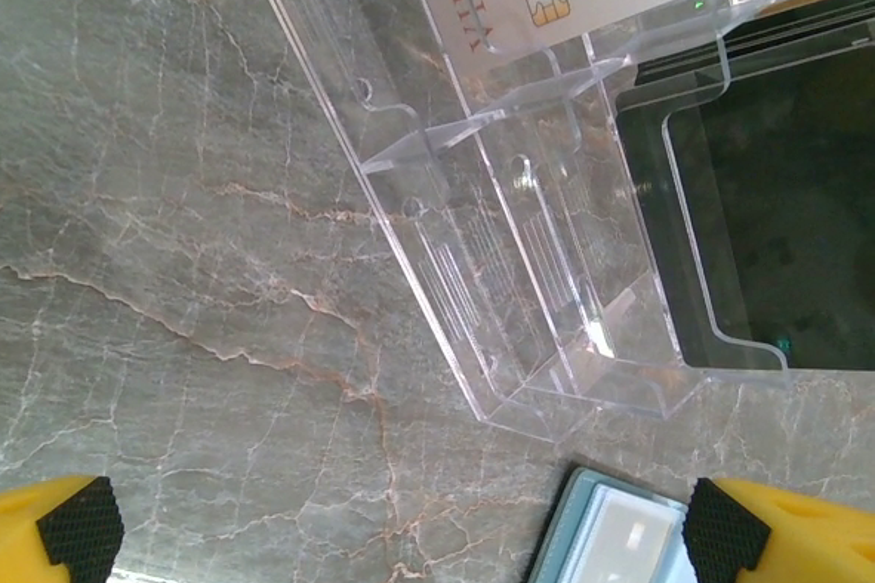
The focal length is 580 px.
Query: In a NumPy image array indexed as img[row, col] with row 0 at the top, is the row index of the black card at column 779, row 216 smaller than that of the pale card at column 637, row 574?
Result: yes
Query: If a lamp at the camera lit two equally pale objects, which would get less light, the black card at column 779, row 216 or the pale card at column 637, row 574?
Result: the pale card
Query: If detections are sorted by top-left-origin y in ascending order, which comes first, the pale card at column 637, row 574 or the black card at column 779, row 216?
Result: the black card
Query: Is the black card at column 779, row 216 lost if only the right half of the frame is kept?
Result: no
